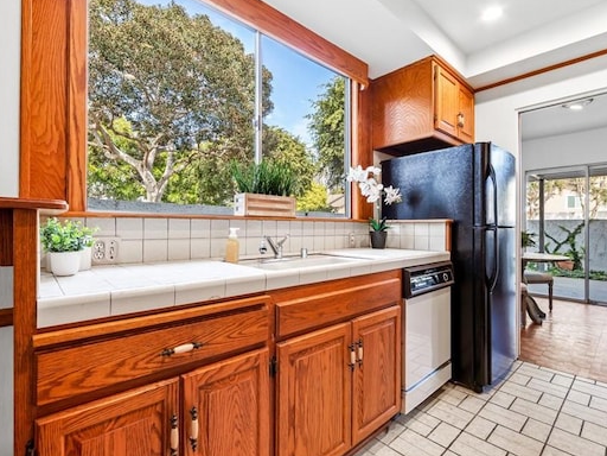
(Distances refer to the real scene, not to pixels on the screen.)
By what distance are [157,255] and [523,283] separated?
3.90 metres

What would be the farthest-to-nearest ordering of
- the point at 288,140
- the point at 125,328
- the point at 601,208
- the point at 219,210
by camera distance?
the point at 601,208 → the point at 288,140 → the point at 219,210 → the point at 125,328

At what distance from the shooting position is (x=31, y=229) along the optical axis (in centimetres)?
69

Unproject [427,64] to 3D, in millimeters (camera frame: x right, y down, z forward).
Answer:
(907, -1208, 2408)

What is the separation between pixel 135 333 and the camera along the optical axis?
81cm

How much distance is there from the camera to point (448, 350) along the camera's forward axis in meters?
2.23

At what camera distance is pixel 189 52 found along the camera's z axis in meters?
1.73

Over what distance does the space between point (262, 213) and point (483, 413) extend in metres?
1.77

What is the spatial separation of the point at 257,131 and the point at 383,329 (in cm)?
136

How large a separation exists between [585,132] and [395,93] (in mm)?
3984

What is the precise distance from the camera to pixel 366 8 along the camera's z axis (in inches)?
75.2

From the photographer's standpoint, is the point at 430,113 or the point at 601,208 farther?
the point at 601,208

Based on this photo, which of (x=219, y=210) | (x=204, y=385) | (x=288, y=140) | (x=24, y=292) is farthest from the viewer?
(x=288, y=140)

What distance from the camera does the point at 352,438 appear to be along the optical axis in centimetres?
147

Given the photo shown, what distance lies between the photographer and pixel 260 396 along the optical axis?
3.60ft

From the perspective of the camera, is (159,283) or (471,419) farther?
(471,419)

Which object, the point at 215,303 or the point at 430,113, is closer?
the point at 215,303

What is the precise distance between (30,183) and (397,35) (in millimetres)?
2224

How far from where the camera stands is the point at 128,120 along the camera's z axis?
4.98 ft

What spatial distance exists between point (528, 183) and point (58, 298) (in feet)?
20.5

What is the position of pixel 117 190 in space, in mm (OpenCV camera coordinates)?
(-887, -179, 1471)

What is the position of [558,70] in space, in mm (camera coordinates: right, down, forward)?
(1943, -1204, 2546)

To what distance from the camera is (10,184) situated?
1.03 meters
